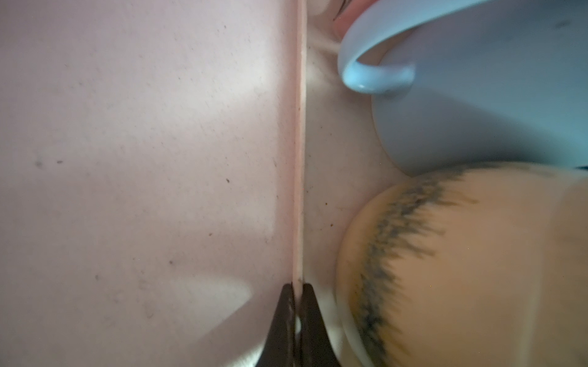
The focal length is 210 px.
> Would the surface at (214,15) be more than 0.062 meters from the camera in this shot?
Yes.
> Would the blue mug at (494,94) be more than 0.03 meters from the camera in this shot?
Yes.
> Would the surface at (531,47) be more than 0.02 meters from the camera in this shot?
Yes.
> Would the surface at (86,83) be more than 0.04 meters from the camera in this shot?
Yes.
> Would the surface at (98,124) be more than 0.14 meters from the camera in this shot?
No.
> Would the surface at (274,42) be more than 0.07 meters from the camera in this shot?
Yes.
